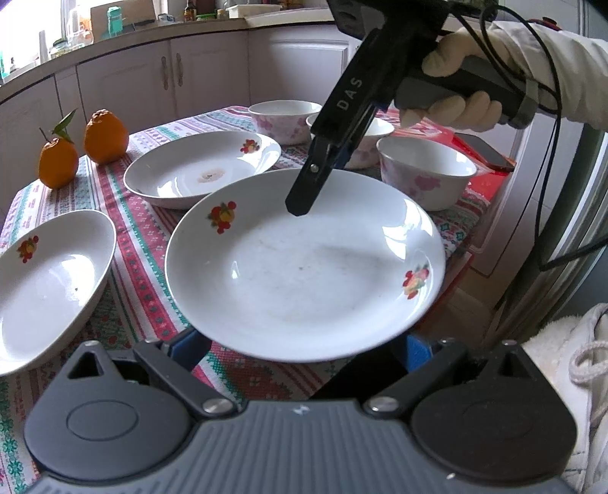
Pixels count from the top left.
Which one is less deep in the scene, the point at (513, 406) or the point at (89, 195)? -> the point at (513, 406)
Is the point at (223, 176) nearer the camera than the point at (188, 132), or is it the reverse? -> the point at (223, 176)
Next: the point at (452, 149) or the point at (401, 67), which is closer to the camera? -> the point at (401, 67)
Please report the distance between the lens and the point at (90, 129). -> 32.0 cm
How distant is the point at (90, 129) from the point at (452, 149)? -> 51.3 cm
